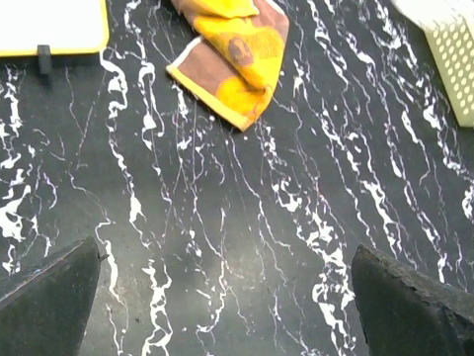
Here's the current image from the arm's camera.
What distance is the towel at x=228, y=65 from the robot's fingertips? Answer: 45.0 centimeters
